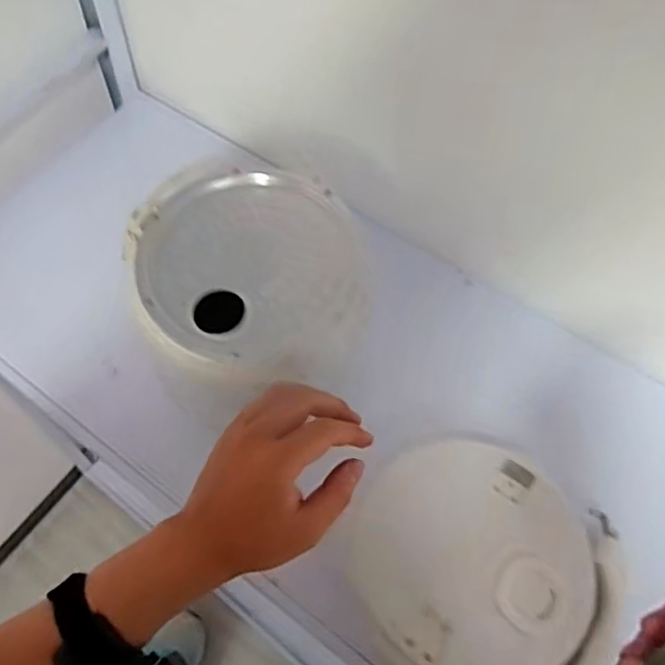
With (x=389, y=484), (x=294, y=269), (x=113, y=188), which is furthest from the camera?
(x=113, y=188)

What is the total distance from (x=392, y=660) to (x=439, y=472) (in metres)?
0.160

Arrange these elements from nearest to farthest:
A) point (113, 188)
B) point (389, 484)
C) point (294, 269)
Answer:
point (294, 269) < point (389, 484) < point (113, 188)

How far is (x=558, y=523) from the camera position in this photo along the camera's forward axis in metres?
0.624

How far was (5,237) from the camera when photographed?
0.819 meters

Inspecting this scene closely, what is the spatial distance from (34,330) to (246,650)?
91.0 cm

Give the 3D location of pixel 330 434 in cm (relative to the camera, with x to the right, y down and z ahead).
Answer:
(-0.4, 6.6, 43.3)

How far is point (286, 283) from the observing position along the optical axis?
0.527m

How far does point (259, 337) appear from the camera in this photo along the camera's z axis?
0.502 meters

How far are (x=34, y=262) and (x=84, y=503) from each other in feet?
3.079

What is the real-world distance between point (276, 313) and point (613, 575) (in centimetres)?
37.4

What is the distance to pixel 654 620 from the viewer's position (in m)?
0.354

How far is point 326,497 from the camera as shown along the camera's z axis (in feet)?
1.445

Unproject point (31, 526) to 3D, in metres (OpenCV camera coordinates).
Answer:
(-0.731, 0.465, 1.541)

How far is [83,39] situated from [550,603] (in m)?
0.804

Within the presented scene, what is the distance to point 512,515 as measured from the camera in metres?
0.619

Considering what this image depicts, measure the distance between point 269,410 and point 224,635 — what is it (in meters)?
1.202

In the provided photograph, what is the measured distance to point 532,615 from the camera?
22.81 inches

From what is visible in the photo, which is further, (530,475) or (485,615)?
(530,475)

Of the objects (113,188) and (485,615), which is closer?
(485,615)

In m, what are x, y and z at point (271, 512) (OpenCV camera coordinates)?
(-0.041, 0.112, 0.417)

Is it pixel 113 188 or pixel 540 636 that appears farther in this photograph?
pixel 113 188

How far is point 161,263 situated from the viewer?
51.8 centimetres
